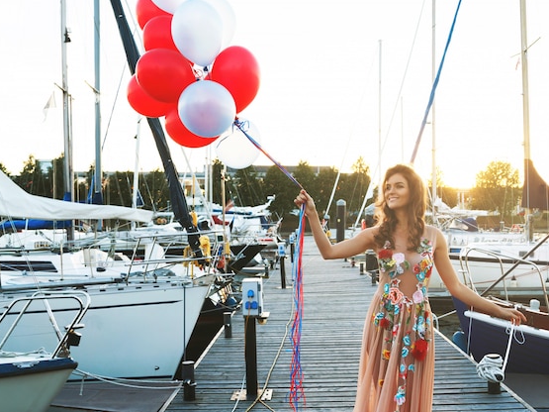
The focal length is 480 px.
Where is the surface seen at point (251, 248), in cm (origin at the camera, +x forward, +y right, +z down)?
(1618, -76, 141)

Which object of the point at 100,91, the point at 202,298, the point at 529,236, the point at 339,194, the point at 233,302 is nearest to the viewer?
the point at 202,298

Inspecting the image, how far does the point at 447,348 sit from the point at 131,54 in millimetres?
6329

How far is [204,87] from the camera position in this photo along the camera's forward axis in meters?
3.44

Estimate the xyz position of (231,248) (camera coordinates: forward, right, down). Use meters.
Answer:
(16.67, -1.46, 1.45)

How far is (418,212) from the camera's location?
264 centimetres

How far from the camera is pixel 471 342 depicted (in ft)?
23.3

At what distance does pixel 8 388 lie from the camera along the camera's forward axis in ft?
13.8

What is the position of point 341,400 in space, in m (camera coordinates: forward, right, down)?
(4.53, 0.63, 1.82)

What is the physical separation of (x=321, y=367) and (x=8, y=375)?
10.4 ft

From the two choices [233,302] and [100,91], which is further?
[100,91]

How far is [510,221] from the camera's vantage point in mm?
51395

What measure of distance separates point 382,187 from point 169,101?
1953 millimetres

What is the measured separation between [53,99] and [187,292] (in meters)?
8.33

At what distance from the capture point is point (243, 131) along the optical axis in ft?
12.9

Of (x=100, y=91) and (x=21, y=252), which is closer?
(x=21, y=252)

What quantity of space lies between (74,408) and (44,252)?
743 centimetres

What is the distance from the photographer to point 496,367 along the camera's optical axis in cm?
453

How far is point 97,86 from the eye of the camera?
13739mm

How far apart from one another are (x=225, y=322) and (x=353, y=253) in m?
4.68

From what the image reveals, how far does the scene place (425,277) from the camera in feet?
8.58

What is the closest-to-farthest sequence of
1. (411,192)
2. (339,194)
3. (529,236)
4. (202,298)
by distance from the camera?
(411,192) → (202,298) → (529,236) → (339,194)

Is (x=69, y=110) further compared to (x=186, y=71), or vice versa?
(x=69, y=110)
